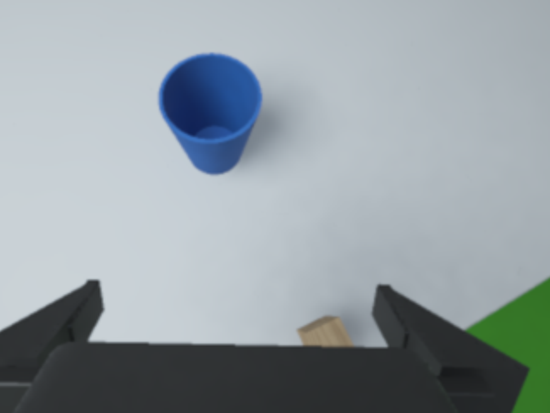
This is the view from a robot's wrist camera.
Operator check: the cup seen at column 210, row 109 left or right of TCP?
left
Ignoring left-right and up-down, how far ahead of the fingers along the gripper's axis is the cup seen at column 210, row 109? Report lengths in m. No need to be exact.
0.22
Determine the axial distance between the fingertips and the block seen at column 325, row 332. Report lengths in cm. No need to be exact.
9
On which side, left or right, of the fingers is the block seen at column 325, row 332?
right
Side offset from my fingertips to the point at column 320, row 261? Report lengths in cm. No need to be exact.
right by 8
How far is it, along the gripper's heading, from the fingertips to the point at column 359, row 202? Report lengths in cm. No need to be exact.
19
